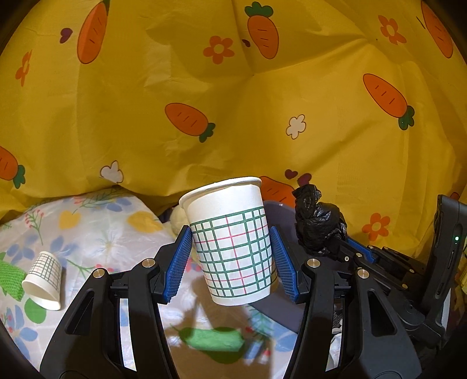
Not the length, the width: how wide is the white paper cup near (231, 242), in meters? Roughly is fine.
roughly 0.05 meters
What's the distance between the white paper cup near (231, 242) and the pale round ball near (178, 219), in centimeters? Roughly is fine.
roughly 35 centimeters
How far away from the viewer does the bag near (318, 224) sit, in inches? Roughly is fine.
roughly 6 inches
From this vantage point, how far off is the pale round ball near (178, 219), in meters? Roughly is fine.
roughly 0.42 meters
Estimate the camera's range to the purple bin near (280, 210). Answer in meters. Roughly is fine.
roughly 0.40 meters
